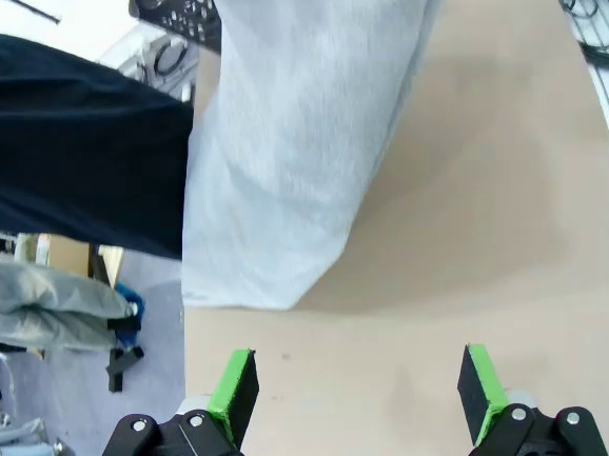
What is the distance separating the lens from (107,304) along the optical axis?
188.7 centimetres

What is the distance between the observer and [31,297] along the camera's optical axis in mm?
1540

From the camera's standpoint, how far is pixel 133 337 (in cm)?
200.2

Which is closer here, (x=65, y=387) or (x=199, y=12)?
(x=199, y=12)

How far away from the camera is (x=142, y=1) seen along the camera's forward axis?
15.33 inches

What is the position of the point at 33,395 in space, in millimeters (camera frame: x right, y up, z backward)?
(-2617, -1621, -2768)

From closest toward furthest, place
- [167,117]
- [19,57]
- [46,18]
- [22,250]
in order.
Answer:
[19,57], [167,117], [46,18], [22,250]

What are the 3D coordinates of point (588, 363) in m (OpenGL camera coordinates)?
(0.278, -0.130, -0.281)

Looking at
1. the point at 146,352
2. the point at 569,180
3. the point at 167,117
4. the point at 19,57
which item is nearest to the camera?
the point at 569,180

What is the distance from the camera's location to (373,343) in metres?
0.403

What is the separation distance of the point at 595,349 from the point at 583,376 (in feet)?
0.096

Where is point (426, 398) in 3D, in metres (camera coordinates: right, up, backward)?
(0.130, -0.179, -0.362)

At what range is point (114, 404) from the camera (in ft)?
6.631

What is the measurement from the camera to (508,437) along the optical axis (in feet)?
0.241

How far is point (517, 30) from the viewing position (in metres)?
0.359

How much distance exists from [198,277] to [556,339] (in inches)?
18.61

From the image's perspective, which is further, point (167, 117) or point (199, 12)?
point (167, 117)

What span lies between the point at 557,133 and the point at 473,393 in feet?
1.123

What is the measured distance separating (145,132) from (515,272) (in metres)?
0.543

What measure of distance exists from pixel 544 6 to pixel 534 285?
0.332 m

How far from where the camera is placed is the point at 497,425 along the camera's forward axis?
7.8 cm

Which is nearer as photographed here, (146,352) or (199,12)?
(199,12)

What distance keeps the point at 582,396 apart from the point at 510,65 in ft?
1.180
